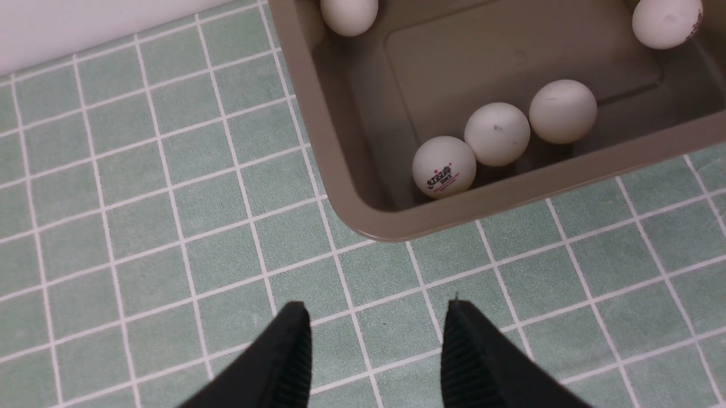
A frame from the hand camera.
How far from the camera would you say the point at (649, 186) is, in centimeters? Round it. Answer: Around 34 centimeters.
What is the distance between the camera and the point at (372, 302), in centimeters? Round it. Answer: It's about 33 centimeters away.
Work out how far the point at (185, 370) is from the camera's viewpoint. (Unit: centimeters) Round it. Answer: Roughly 32 centimeters from the viewpoint.
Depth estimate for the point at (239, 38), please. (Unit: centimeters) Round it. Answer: 38 centimeters.
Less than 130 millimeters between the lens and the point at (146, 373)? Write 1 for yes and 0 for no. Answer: 0
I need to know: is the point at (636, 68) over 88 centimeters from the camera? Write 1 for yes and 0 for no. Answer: 0
